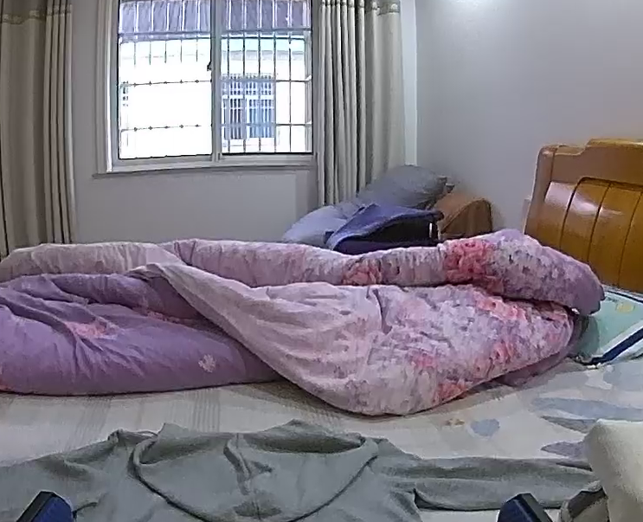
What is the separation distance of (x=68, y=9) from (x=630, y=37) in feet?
9.844

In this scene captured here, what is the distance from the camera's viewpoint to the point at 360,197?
9.859 ft

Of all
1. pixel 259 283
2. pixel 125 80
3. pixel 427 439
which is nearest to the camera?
pixel 427 439

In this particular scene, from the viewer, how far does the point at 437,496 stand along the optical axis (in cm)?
69.3

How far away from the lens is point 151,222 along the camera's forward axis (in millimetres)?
3254

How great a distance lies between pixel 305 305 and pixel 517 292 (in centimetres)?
49.3

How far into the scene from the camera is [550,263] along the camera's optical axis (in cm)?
116.3

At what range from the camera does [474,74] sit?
108.27 inches

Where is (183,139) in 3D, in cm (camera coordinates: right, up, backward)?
(-88.6, 81.8, -336.4)

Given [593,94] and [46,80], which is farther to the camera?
[46,80]

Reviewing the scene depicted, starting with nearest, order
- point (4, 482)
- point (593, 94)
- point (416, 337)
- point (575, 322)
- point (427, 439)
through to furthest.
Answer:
point (4, 482)
point (427, 439)
point (416, 337)
point (575, 322)
point (593, 94)

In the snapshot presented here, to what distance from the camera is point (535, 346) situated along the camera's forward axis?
1.084 metres

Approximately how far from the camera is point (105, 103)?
3069 millimetres

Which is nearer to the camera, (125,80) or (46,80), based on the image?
(46,80)

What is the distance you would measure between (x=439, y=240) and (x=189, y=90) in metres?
1.903

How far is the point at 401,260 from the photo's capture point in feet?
4.298

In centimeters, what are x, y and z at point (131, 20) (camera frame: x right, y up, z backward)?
(-122.0, 166.1, -314.5)

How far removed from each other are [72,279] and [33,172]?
1.954 m

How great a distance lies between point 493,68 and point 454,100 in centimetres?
44.9

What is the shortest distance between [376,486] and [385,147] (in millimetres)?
2949

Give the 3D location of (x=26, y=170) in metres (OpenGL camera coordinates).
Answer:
(-1.773, 0.621, -2.863)

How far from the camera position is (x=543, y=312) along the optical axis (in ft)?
3.825

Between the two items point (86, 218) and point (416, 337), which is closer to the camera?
point (416, 337)
